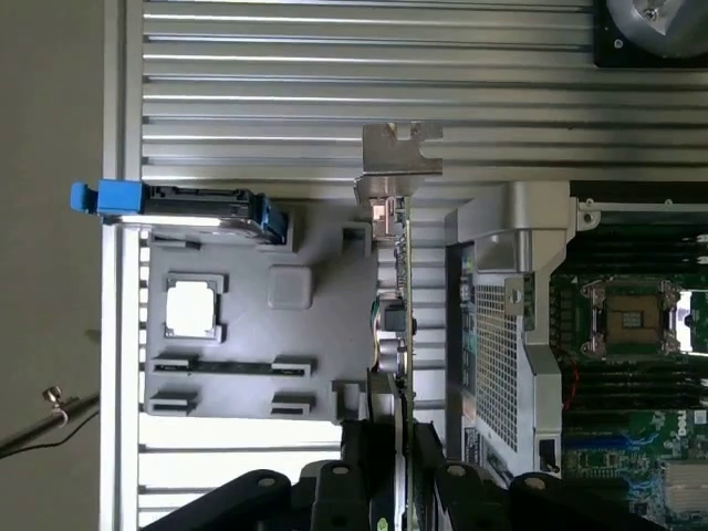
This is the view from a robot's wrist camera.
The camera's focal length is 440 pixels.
Question: depth of the point at (x=85, y=224)
In millimeters, please.
Answer: 1246 millimetres.

Question: Does the point at (x=502, y=254) lie farther from the camera than the point at (x=260, y=300)? Answer yes or no.
Answer: No.

Question: Could you check if the point at (x=480, y=84) is closer to the camera than 800 millimetres? Answer yes or no.
Answer: Yes.

Question: Tell me how far it is between the point at (x=142, y=316) and the point at (x=433, y=262). In millimeters, please.
Answer: 291 millimetres.

Question: distance from camera to the point at (x=396, y=120) in millimeters?
Answer: 435 millimetres.

Question: Compute the depth of the point at (x=433, y=262) in camera coordinates. In millimeters, please.
Answer: 433 millimetres.

Question: Guess how far the point at (x=142, y=316) is from the lens. In millimeters, please.
Answer: 423 millimetres.

